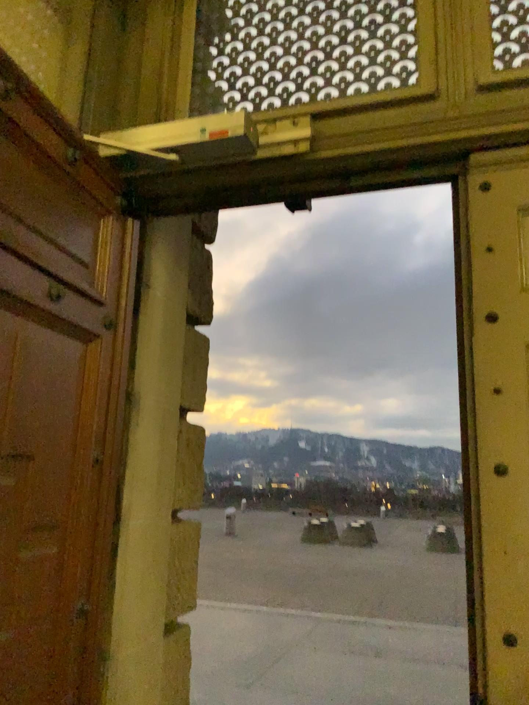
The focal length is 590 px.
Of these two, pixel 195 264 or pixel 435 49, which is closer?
pixel 435 49

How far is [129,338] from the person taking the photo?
2467 mm

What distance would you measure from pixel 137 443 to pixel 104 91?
5.21 feet

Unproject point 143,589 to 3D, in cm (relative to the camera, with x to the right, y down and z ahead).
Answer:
(-52, 105, 252)

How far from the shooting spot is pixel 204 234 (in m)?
3.27

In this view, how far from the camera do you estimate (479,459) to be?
1966 mm

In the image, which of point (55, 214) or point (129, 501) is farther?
point (129, 501)

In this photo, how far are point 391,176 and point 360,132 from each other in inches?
8.5

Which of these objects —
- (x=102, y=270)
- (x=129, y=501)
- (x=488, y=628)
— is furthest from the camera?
(x=129, y=501)

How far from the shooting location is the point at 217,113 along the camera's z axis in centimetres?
264

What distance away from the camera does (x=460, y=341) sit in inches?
81.9

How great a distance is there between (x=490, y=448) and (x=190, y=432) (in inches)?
63.9

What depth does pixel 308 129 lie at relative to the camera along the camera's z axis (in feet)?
7.73

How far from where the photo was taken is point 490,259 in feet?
6.88

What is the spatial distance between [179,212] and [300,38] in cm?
94

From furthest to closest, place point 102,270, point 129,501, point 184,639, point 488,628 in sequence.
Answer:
point 184,639, point 129,501, point 102,270, point 488,628

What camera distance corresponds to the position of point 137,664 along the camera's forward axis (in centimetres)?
245

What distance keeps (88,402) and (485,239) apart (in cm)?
156

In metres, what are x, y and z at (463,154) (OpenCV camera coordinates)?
(0.74, -0.71, 2.19)

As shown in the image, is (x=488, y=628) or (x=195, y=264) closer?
(x=488, y=628)

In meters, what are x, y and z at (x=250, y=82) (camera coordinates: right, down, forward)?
(-0.06, -1.18, 2.63)

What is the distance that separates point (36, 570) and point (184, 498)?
120 cm

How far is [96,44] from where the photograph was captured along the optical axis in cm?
275
